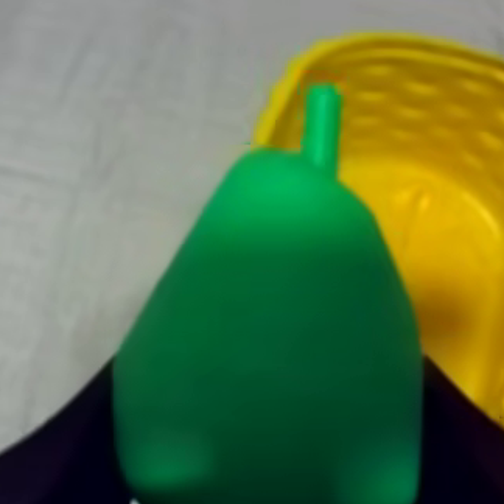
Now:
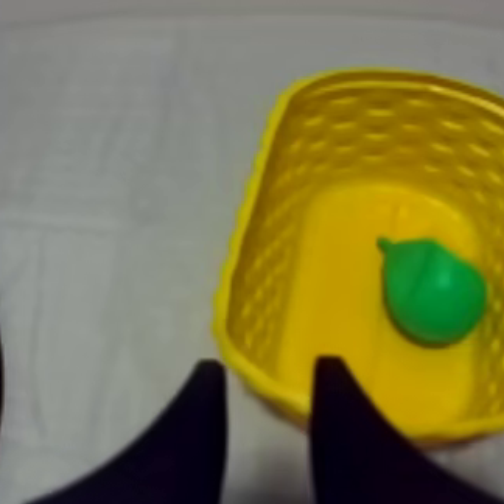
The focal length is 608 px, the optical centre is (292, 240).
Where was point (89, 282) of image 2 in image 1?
[32, 248]
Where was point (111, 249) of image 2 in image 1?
[62, 208]
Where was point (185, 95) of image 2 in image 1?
[176, 10]
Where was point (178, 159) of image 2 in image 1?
[156, 95]
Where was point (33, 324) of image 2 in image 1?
out of view
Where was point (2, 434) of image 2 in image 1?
out of view
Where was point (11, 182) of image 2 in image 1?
out of view
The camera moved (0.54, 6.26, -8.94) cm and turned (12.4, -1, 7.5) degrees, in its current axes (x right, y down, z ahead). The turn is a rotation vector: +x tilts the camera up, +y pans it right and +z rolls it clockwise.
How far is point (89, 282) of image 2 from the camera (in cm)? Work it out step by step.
Same point in image 1: (32, 248)
Lens distortion: too large to triangulate
Estimated depth ~ 40.1 cm
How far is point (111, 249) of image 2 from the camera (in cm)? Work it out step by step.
Same point in image 1: (62, 208)
Lens distortion: too large to triangulate
Estimated depth ~ 41.4 cm
